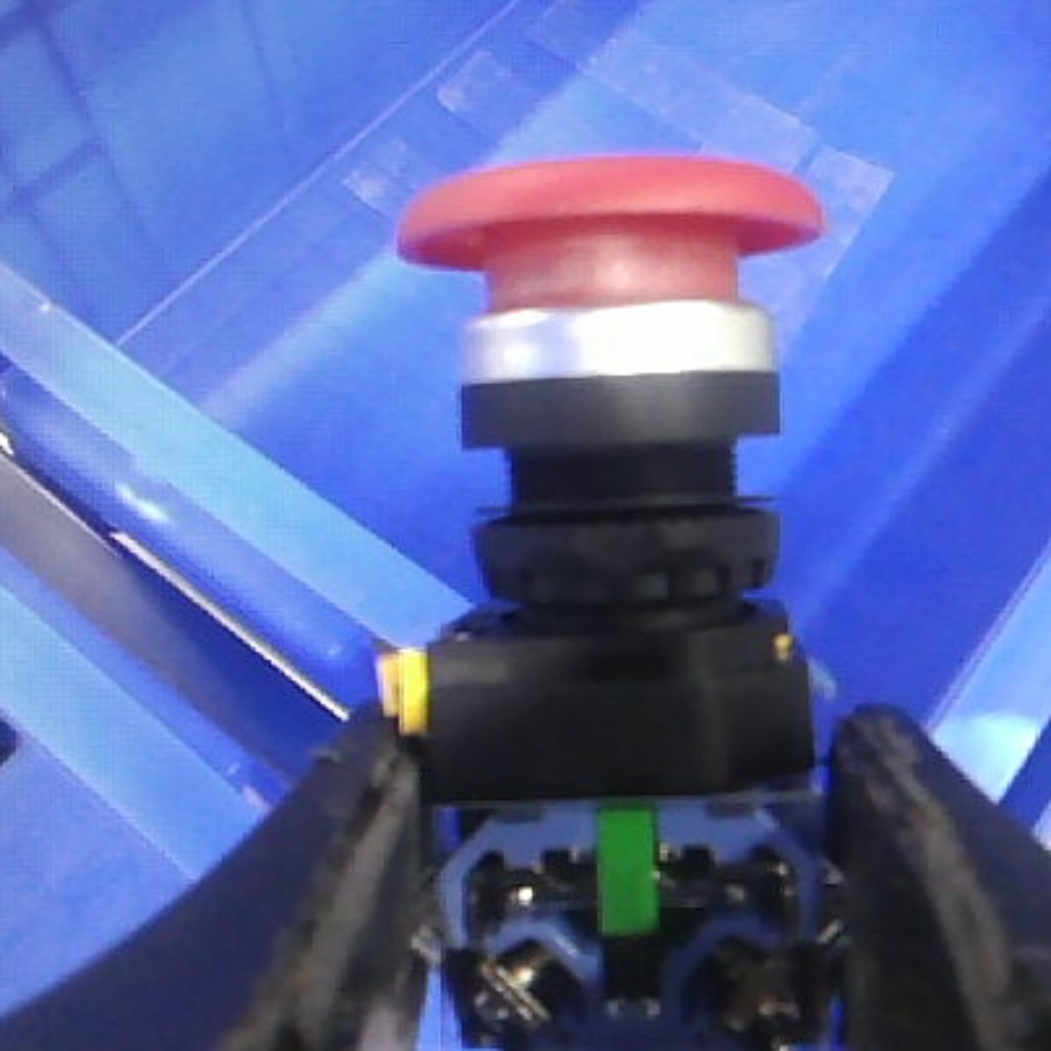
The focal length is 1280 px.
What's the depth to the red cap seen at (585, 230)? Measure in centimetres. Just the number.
10.7

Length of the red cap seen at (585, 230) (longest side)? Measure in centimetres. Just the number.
3.7

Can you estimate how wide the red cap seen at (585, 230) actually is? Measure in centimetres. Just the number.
1.2

